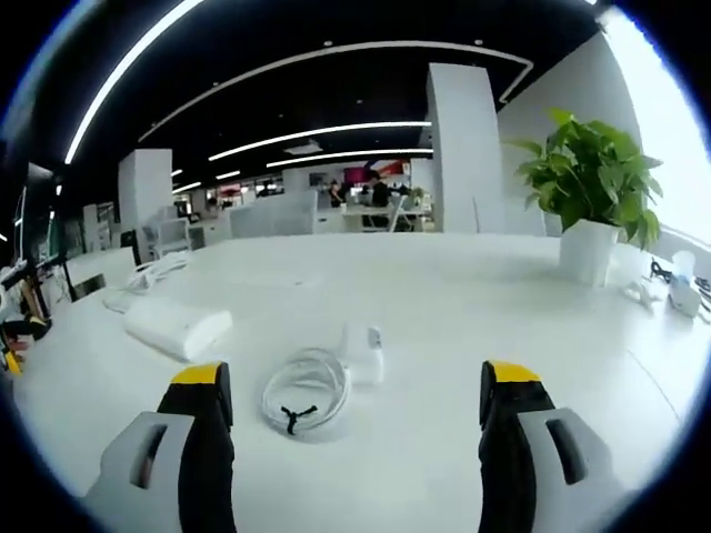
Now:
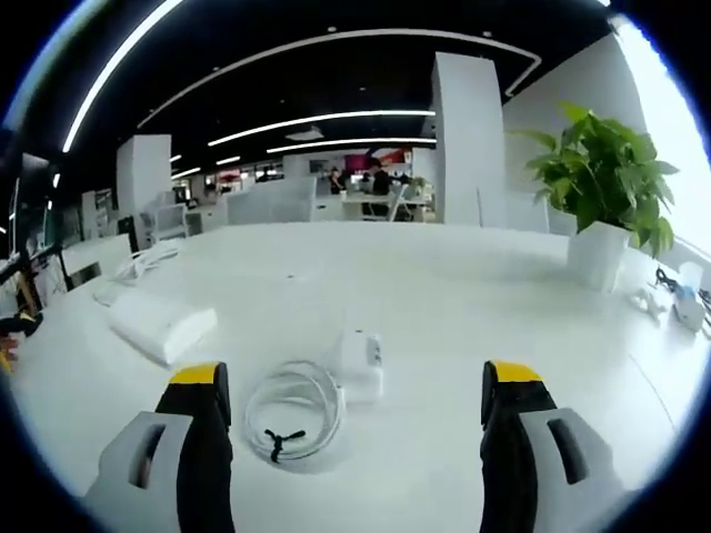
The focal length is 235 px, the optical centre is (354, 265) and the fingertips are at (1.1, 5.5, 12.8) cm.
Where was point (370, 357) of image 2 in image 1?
[372, 343]
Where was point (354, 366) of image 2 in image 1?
[358, 354]
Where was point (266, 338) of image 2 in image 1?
[278, 335]
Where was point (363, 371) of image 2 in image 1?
[366, 358]
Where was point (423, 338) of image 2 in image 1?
[420, 332]
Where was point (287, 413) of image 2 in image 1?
[300, 394]
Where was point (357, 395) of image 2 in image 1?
[361, 378]
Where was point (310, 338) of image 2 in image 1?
[318, 334]
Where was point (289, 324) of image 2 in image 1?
[299, 323]
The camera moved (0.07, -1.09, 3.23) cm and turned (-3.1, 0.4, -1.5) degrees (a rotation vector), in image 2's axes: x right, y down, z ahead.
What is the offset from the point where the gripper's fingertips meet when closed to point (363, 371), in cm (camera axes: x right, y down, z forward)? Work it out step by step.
Same point in image 1: (366, 358)
Lens distortion: too large to triangulate
Depth ≈ 14.3 cm
Right of the camera ≈ 0.6 cm
Down from the camera ≈ 6.9 cm
Offset = (right, down, depth) - fingertips = (0.6, 6.9, 14.3) - (1.1, 5.5, 12.8) = (-0.5, 1.4, 1.5) cm
Is that point where the fingertips would close? no
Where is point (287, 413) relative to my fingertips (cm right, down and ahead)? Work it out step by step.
Same point in image 1: (300, 394)
Lens distortion: too large to triangulate
Depth ≈ 13.9 cm
Right of the camera ≈ -4.8 cm
Down from the camera ≈ 10.6 cm
Offset = (right, down, depth) - fingertips = (-4.8, 10.6, 13.9) - (1.1, 5.5, 12.8) = (-5.9, 5.1, 1.1) cm
Is that point where the fingertips would close? no
